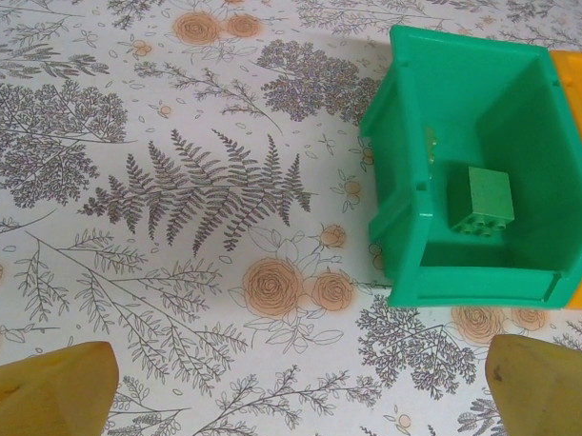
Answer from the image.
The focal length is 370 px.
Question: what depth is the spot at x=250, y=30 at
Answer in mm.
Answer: 337mm.

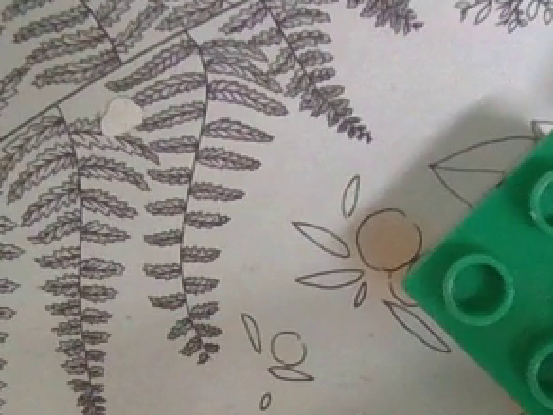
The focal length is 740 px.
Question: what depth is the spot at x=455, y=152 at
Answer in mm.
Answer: 116mm.

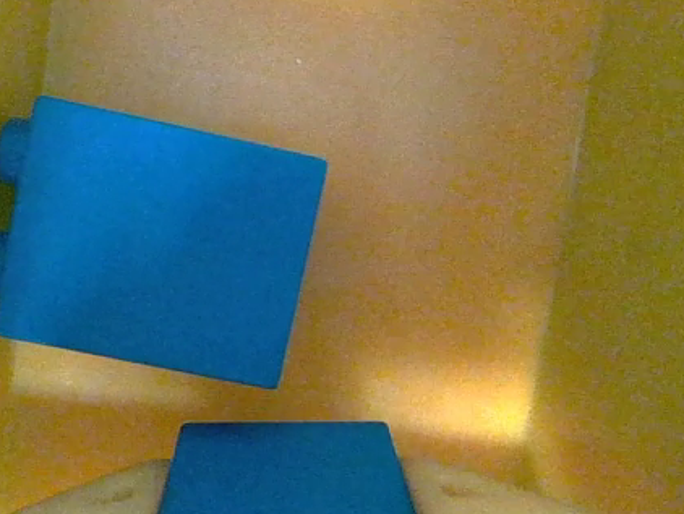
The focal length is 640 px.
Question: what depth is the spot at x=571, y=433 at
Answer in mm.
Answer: 115mm.

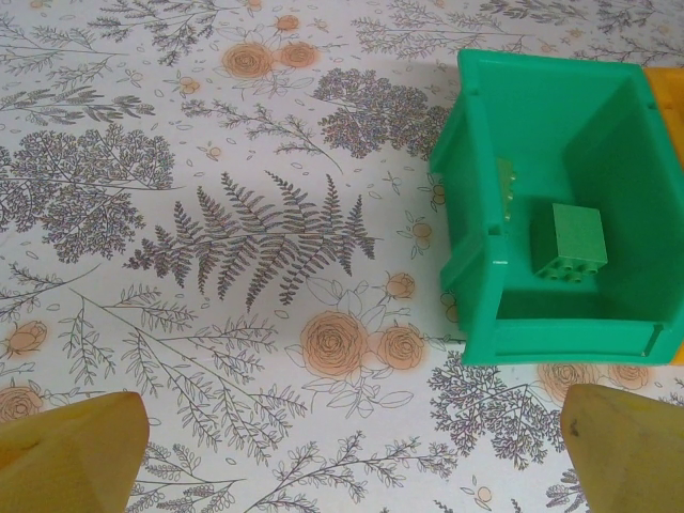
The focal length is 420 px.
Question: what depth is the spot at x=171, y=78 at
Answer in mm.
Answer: 321mm.

